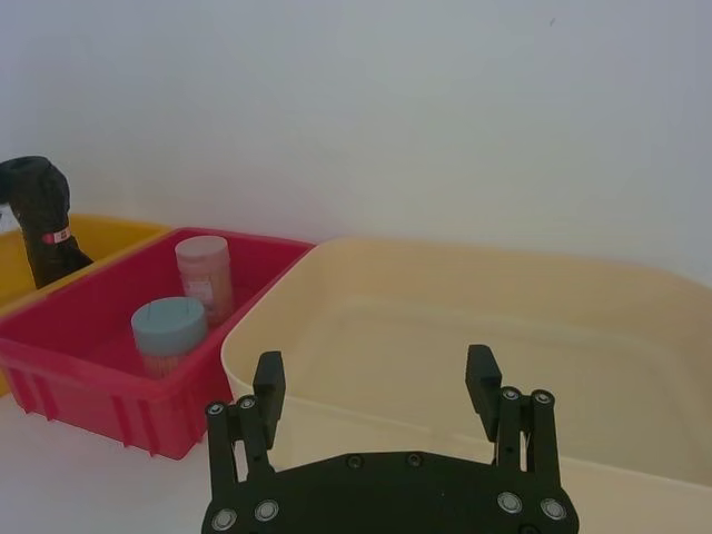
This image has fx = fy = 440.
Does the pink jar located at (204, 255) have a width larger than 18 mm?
yes

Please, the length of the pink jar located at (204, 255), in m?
Looks like 0.091 m.

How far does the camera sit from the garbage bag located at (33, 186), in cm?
The depth is 39.8 cm.

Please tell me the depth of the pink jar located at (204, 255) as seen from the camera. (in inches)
It's 16.1 in away.

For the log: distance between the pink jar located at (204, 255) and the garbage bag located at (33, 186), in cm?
Just about 16.7 cm.

